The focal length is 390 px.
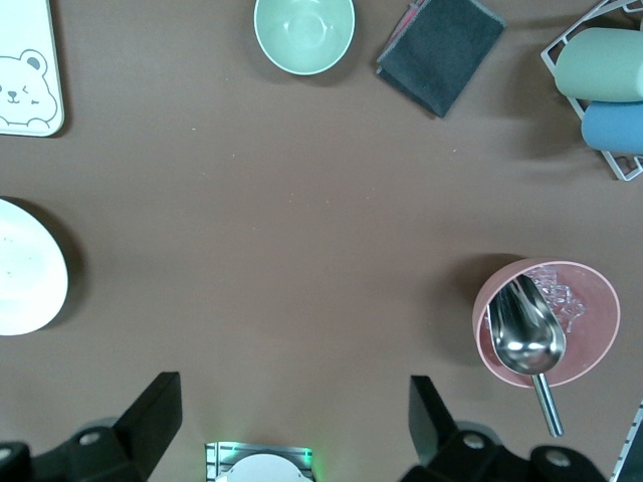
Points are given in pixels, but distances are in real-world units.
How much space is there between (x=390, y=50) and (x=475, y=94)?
13.8cm

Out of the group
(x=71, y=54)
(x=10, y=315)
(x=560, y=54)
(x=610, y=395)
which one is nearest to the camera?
(x=560, y=54)

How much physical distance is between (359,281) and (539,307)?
0.264m

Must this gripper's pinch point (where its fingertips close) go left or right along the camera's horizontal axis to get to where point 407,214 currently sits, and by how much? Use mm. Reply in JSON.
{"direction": "right", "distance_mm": 136}

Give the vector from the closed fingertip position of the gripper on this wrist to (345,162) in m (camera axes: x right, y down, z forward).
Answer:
(0.041, -0.176, 0.401)

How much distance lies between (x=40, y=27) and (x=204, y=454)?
0.728 metres

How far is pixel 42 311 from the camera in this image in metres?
0.603

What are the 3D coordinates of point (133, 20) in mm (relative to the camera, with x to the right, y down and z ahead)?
(-253, -294, 510)

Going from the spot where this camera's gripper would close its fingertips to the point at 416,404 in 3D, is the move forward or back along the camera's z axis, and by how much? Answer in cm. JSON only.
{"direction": "back", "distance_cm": 2.9}

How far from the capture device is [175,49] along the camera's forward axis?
52.1 centimetres

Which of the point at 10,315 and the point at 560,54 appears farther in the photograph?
the point at 10,315

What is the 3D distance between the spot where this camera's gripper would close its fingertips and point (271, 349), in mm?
512

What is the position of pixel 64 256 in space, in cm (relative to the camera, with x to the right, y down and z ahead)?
(-40.7, 2.2, 60.5)

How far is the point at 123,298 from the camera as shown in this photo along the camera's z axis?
24.69 inches

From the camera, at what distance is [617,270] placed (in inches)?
24.13

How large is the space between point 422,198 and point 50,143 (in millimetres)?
547

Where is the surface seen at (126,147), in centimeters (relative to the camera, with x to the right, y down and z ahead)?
(-28.6, -13.8, 55.7)

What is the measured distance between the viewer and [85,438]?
0.342 feet

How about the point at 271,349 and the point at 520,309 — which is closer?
the point at 520,309

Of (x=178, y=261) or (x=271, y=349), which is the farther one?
(x=271, y=349)

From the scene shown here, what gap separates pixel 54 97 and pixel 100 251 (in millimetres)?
227

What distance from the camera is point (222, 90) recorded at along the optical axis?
53.6 cm

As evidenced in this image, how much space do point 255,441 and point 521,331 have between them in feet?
1.639

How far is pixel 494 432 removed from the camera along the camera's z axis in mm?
706

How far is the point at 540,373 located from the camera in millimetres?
548

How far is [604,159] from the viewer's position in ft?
1.845

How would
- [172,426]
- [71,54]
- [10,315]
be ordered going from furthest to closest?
[10,315], [71,54], [172,426]
